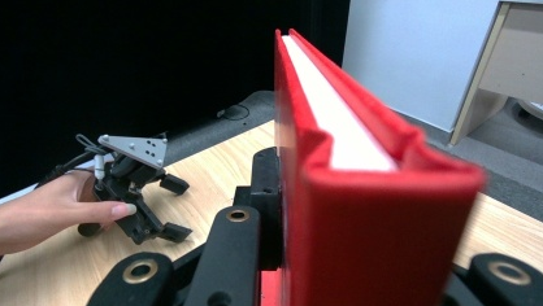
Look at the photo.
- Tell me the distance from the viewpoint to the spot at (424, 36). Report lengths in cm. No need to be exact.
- 135 cm.
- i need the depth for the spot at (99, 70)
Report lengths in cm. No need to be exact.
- 114 cm.
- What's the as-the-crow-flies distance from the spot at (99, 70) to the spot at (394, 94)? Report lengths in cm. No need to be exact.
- 148 cm.
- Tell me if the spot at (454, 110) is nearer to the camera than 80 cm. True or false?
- False.
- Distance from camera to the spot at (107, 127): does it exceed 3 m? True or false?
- False.
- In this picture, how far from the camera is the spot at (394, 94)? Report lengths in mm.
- 1607 mm.
